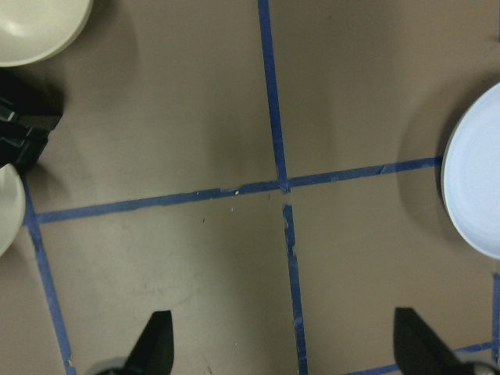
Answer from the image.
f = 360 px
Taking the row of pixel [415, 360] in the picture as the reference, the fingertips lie above it.
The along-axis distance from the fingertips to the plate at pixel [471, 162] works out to 250 mm.
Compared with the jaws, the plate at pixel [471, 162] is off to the right.
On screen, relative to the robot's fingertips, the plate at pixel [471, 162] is higher.
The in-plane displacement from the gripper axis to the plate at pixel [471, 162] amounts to 233 mm to the right and 61 mm up.
